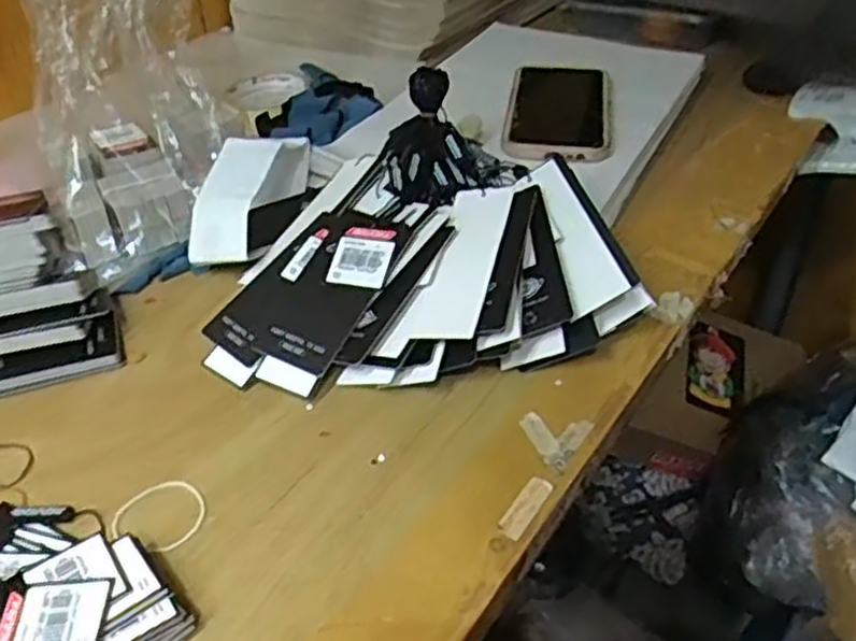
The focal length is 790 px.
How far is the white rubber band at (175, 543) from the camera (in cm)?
37.5
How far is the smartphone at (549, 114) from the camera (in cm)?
64.1
